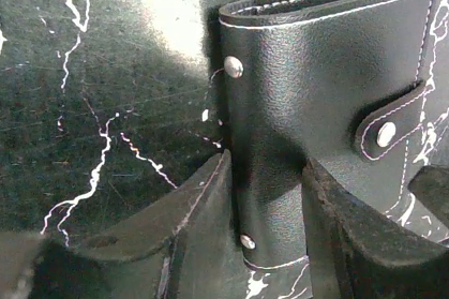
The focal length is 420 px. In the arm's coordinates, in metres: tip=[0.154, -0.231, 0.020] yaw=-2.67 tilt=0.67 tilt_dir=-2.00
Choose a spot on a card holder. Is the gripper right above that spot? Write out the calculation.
Card holder: at (319, 68)
Going straight down, the gripper lands at: (263, 166)
Gap right in the image ≈ 0.013 m
Gap up in the image ≈ 0.038 m
Image right, in the arm's axes = (cos(yaw), sin(yaw)) = (cos(-2.67), sin(-2.67)) = (-0.891, -0.454)
Image up, in the arm's axes = (-sin(yaw), cos(yaw)) = (0.454, -0.891)
Move = gap right × image right + gap up × image up = 0.013 × (-0.891, -0.454) + 0.038 × (0.454, -0.891) = (0.006, -0.040) m
Target = tip + move = (0.154, -0.231) + (0.006, -0.040) = (0.160, -0.271) m
Length of the move = √(0.006² + (-0.040)²) = 0.040 m
Lined up (within 0.02 m)? 0.040 ≥ 0.02, so no
